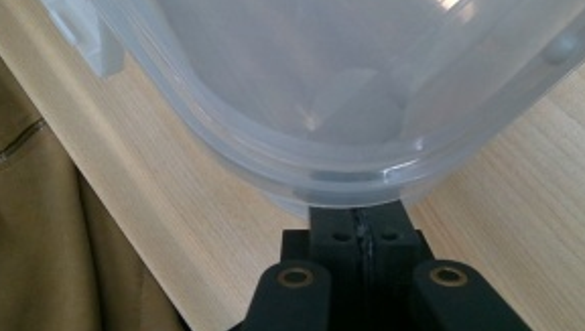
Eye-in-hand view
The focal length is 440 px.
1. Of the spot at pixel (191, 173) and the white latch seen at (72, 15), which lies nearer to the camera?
The white latch seen at (72, 15)
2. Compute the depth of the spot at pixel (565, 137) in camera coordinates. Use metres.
Roughly 0.206 m
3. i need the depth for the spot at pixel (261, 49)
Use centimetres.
Roughly 24.2 cm
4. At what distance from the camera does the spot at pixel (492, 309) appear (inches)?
Roughly 2.4 in
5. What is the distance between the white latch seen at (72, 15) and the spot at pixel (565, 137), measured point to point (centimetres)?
Roughly 23.8 cm
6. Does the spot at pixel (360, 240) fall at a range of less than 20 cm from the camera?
Yes
